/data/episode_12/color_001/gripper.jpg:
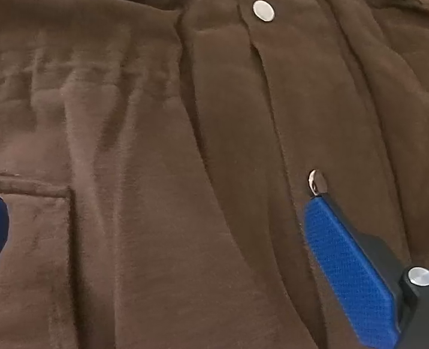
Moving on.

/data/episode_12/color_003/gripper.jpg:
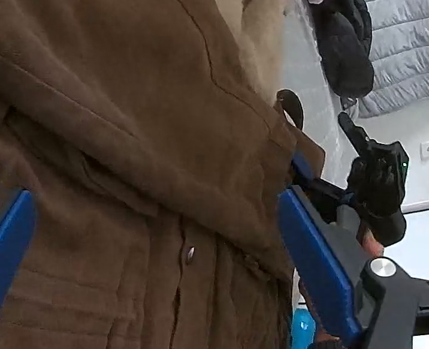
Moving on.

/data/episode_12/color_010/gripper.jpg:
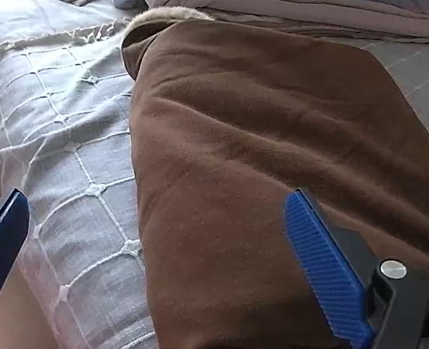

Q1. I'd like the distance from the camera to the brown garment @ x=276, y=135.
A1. About 28.6 cm.

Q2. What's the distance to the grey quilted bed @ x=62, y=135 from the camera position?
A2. About 36.5 cm.

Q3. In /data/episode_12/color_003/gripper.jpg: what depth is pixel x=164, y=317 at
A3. About 25.4 cm.

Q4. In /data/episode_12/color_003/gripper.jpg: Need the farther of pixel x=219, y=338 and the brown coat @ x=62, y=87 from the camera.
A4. Pixel x=219, y=338.

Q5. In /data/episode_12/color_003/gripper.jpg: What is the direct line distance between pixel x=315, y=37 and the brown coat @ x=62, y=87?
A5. About 127.8 cm.

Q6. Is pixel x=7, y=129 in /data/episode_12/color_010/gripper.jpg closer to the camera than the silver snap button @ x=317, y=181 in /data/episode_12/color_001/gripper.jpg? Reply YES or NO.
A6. NO.

